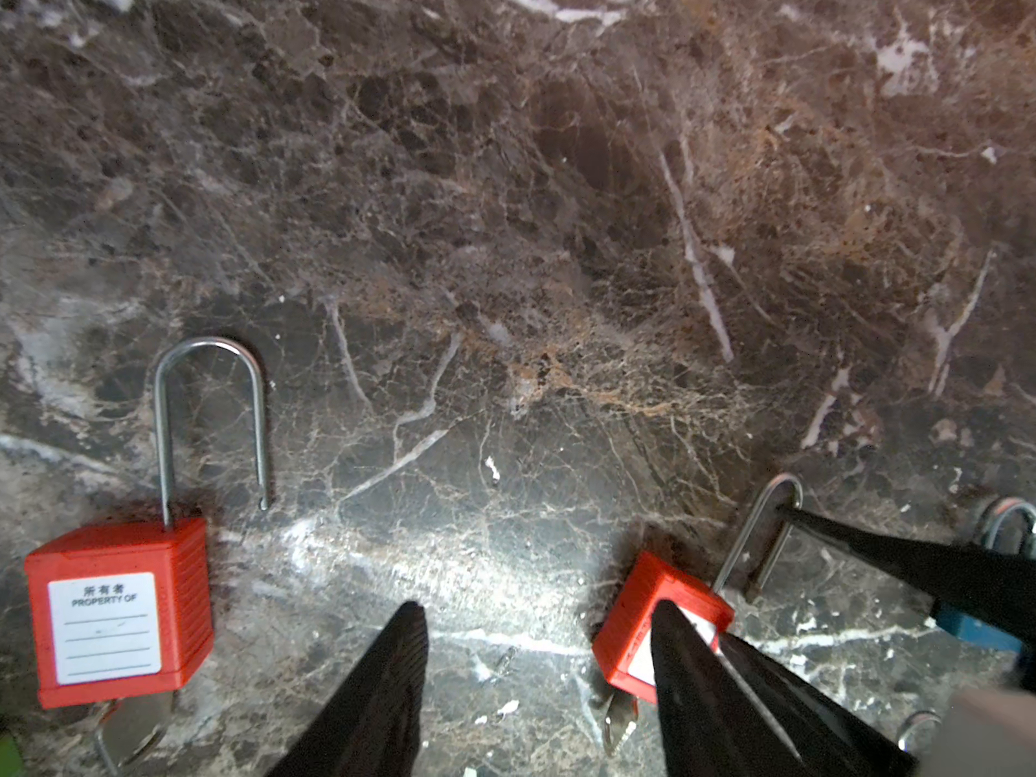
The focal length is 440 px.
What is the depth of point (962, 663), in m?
0.229
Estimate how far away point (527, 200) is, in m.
0.163
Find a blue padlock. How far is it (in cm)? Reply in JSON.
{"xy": [998, 511], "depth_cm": 21.2}
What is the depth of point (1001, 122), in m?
0.201
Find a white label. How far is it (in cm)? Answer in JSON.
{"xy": [104, 610], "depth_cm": 13.1}
